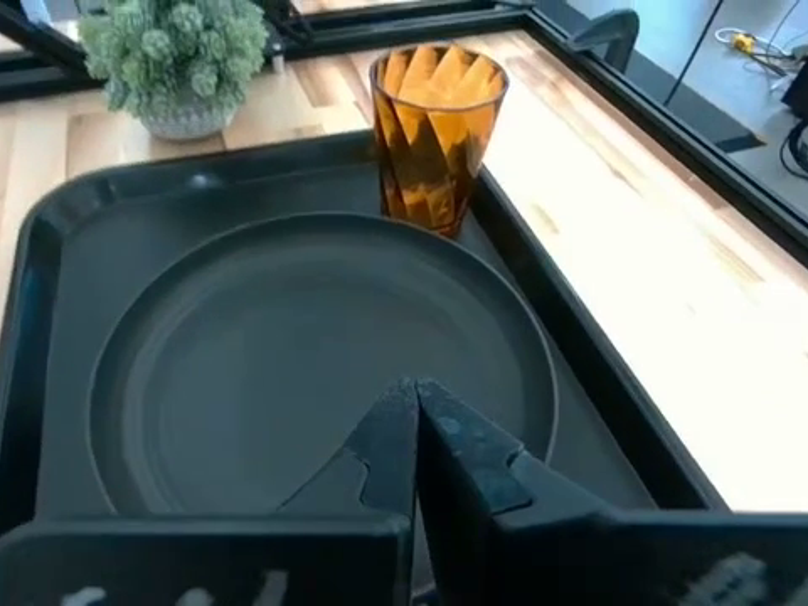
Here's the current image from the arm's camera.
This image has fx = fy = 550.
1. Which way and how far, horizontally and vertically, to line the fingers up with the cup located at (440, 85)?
Right: 0.043 metres / up: 0.068 metres
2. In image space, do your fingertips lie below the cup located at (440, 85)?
Yes
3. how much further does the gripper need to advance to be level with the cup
~0.332 metres
